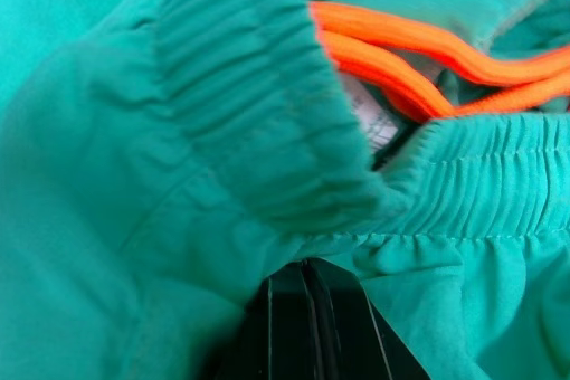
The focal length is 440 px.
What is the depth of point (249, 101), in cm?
7.1
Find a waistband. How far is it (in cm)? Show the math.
Location: (503, 181)
Edge pixels: (501, 116), (504, 235)
Size in pixels = sqrt((504 - 501)^2 + (235 - 116)^2) = 119 px
True size ≈ 2.7 cm
Depth = focal length * true size / size in pixels = 440 * 2.7 / 119 = 10.0 cm
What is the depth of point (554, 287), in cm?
10.2
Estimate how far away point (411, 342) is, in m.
0.09
